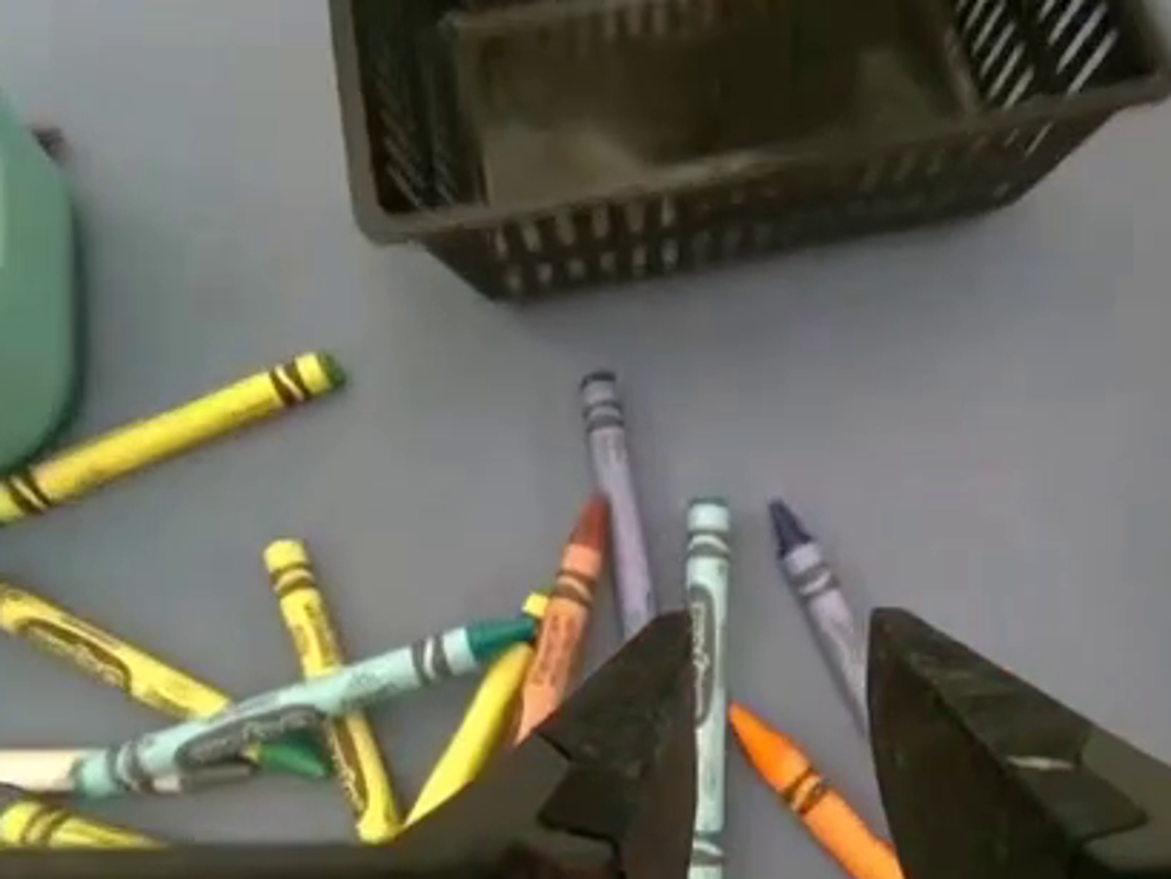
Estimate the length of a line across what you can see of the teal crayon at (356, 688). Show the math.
Physical size ≈ 9.2 cm
Endpoints: (75, 786), (535, 627)
Apparent size = √((535 - 75)² + (786 - 627)²) = 487 px
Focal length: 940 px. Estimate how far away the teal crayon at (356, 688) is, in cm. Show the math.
Distance = focal length × physical size / apparent size = 940 × 9.2 / 487 = 17.8 cm
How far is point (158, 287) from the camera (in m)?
0.222
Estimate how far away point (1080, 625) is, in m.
0.196
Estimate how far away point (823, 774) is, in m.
0.188
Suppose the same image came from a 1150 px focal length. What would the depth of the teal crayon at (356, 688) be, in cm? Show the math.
Distance = focal length × physical size / apparent size = 1150 × 9.2 / 487 = 21.7 cm
